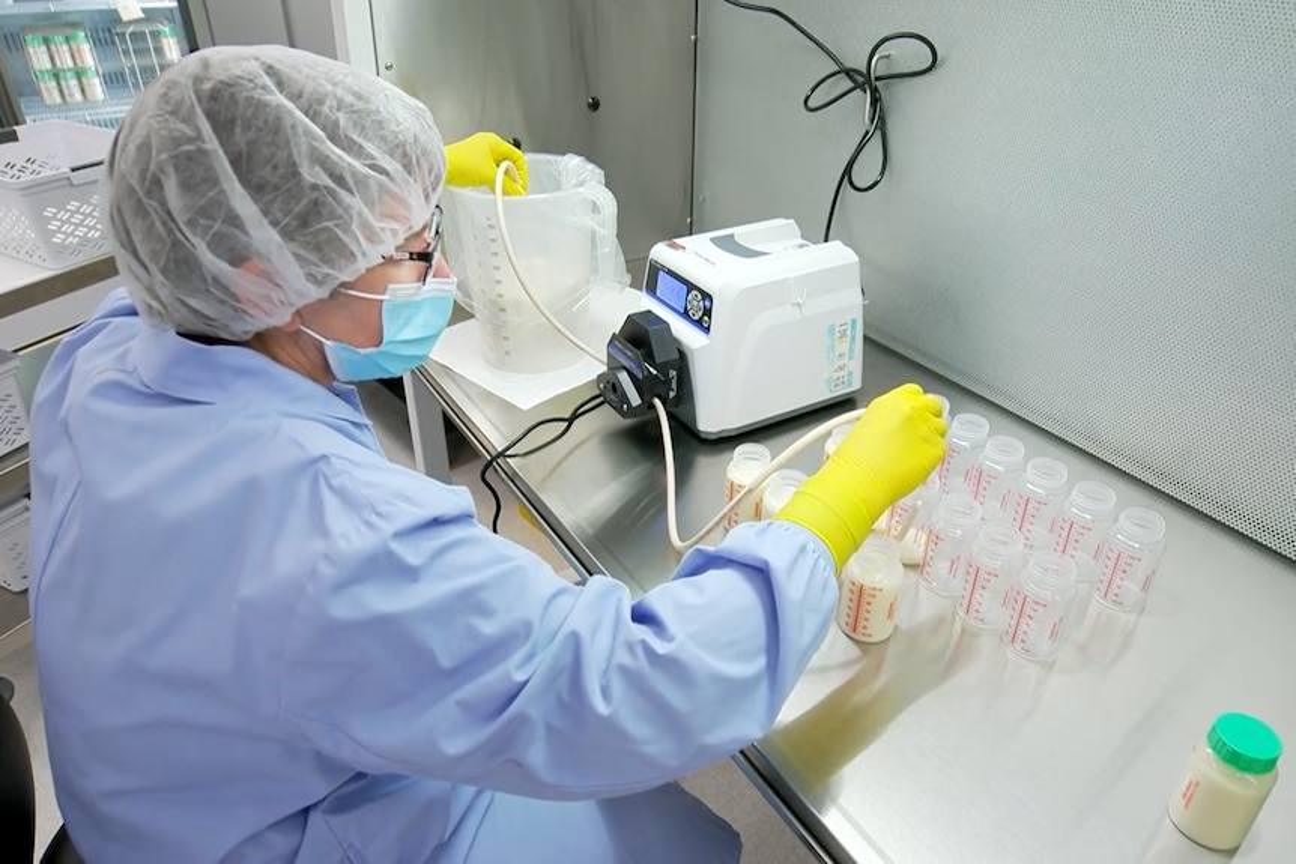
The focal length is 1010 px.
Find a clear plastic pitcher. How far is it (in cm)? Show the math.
Pixel: (543, 254)
Edge pixels: (504, 370), (563, 157)
Size in pixels = sqrt((563 - 504)**2 + (370 - 157)**2) = 221 px
Actual size ~ 28.6 cm
Depth = focal length * actual size / size in pixels = 1010 * 28.6 / 221 = 130.7 cm
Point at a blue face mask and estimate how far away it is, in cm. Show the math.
Pixel: (397, 332)
Edge pixels: (334, 376), (454, 287)
Size in pixels = sqrt((454 - 334)**2 + (376 - 287)**2) = 149 px
Actual size ~ 13.0 cm
Depth = focal length * actual size / size in pixels = 1010 * 13.0 / 149 = 88.1 cm
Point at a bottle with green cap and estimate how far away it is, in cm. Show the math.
Pixel: (1227, 782)
Edge pixels: (1197, 843), (1256, 718)
Size in pixels = sqrt((1256 - 1197)**2 + (843 - 718)**2) = 138 px
Actual size ~ 9.8 cm
Depth = focal length * actual size / size in pixels = 1010 * 9.8 / 138 = 71.7 cm
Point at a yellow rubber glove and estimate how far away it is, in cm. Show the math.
Pixel: (871, 471)
Edge pixels: (814, 534), (934, 397)
Size in pixels = sqrt((934 - 814)**2 + (534 - 397)**2) = 182 px
Actual size ~ 15.8 cm
Depth = focal length * actual size / size in pixels = 1010 * 15.8 / 182 = 87.7 cm
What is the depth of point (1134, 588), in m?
0.929
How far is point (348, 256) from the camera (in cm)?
79.0
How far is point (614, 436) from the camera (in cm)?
121.4
